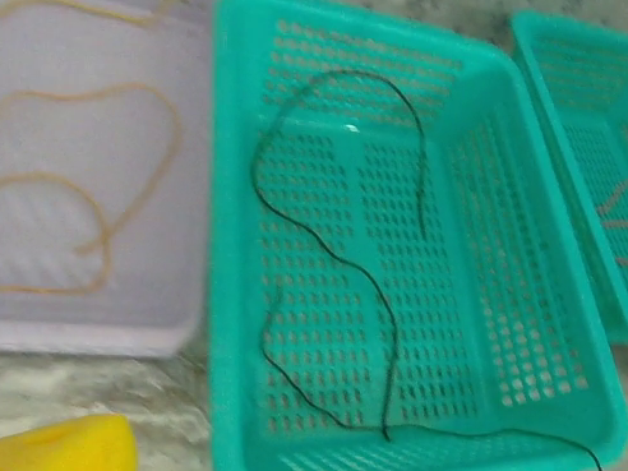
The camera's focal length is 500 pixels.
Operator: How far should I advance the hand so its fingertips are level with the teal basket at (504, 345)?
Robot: Still 266 mm.
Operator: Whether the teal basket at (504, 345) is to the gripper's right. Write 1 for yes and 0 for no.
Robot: 1
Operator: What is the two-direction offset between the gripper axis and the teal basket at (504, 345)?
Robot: You'd move 100 mm to the right and 170 mm down.
